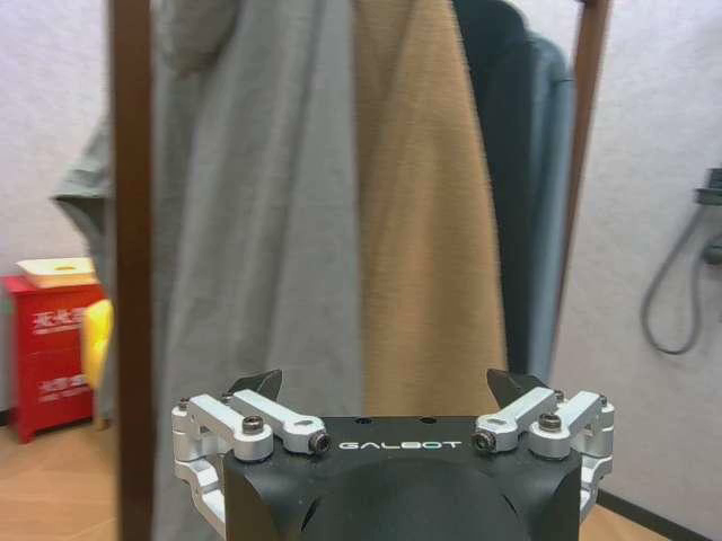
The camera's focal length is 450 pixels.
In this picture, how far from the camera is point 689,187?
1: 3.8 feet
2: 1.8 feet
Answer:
1
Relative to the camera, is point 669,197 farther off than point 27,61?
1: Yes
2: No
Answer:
2
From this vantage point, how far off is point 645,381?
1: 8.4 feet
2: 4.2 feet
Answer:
2
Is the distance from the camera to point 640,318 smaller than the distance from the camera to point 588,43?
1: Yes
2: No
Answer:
2
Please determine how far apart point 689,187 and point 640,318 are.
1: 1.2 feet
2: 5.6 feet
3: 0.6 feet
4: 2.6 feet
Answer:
1
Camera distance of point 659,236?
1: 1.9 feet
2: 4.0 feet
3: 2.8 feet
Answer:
2
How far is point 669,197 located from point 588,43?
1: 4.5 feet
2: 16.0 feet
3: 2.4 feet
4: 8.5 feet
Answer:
3
